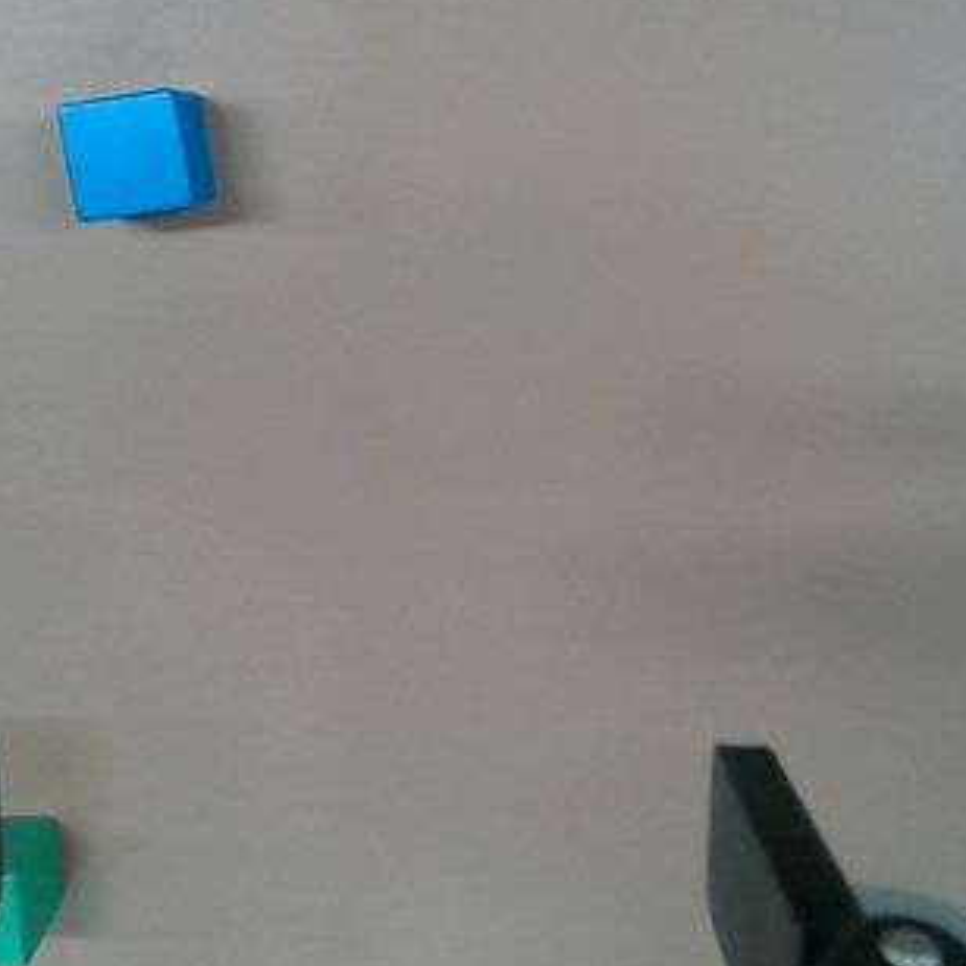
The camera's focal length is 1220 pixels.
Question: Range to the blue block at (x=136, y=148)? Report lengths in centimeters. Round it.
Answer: Maybe 50 cm.

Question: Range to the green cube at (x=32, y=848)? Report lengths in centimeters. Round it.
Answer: Maybe 58 cm.

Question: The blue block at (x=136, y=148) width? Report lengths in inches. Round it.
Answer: Roughly 2 in.

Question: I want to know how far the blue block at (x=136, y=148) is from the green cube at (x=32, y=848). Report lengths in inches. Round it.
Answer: The distance is about 13 in.

